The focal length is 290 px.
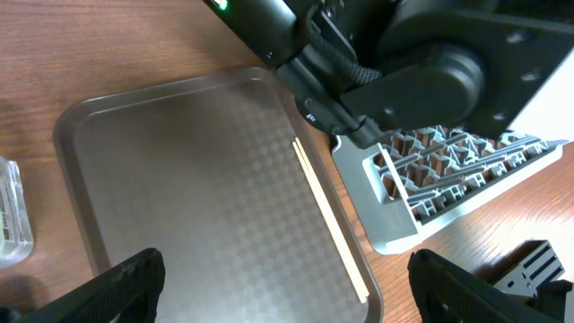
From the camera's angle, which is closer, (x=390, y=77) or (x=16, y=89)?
(x=390, y=77)

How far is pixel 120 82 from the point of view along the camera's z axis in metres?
0.377

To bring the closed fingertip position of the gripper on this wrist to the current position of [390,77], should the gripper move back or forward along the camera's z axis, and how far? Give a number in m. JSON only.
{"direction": "forward", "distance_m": 0.034}

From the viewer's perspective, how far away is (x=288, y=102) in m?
0.443

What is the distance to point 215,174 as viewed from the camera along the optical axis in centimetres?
37.9

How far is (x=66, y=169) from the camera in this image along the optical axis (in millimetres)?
327

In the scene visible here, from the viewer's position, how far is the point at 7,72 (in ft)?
1.112

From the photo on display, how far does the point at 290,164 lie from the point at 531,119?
312 mm

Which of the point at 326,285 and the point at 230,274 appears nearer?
the point at 230,274

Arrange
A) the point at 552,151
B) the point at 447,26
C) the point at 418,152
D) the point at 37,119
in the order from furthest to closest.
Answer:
the point at 552,151 > the point at 418,152 > the point at 37,119 > the point at 447,26

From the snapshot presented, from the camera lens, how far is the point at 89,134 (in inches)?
13.60

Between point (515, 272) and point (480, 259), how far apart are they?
0.052 metres

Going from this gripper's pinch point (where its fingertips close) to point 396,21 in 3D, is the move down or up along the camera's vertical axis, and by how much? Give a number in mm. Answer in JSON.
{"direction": "up", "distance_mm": 93}

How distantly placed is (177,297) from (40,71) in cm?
31.7

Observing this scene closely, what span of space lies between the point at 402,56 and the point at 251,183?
0.956ft

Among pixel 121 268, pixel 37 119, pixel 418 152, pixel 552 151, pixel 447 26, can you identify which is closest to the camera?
pixel 121 268

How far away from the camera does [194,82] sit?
1.326ft

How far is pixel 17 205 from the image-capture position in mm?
285

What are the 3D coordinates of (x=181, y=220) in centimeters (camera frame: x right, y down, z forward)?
(-13.0, 7.0, 35.0)

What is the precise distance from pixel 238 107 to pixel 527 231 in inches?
22.43

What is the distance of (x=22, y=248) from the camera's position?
0.279 m

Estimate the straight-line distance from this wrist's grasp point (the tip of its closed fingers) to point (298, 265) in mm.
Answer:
301

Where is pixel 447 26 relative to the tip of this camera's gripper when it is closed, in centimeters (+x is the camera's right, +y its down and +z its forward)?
(6.1, -8.5, 1.5)

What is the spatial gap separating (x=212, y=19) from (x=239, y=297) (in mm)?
401

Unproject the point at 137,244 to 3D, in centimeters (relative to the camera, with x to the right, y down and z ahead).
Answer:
(-17.2, 9.4, 32.8)

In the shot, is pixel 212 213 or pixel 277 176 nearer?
pixel 212 213

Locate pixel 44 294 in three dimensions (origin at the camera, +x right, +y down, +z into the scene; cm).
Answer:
(-24.7, 13.4, 29.0)
